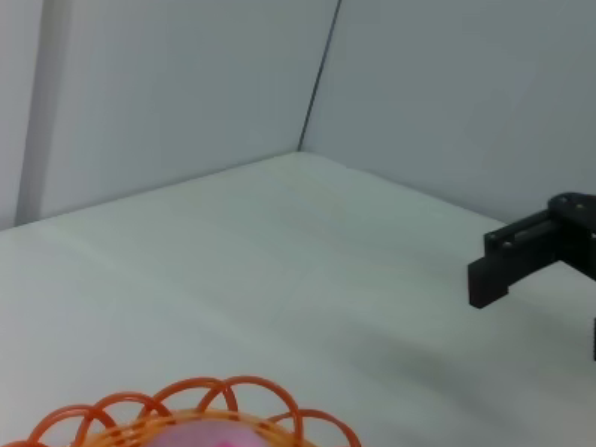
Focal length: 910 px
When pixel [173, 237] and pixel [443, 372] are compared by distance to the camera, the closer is pixel [443, 372].
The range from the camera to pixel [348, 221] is 76.3 cm.
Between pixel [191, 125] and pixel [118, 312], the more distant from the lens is pixel [191, 125].
